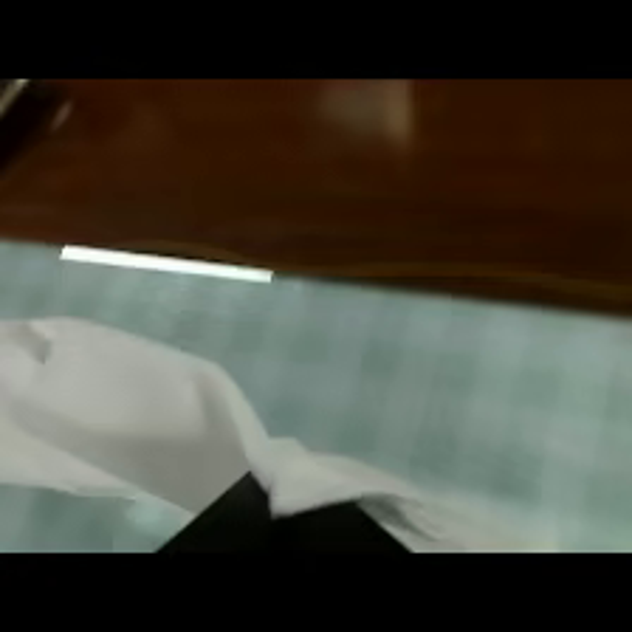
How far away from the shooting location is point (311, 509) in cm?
15.4

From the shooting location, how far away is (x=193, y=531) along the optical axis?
140 millimetres
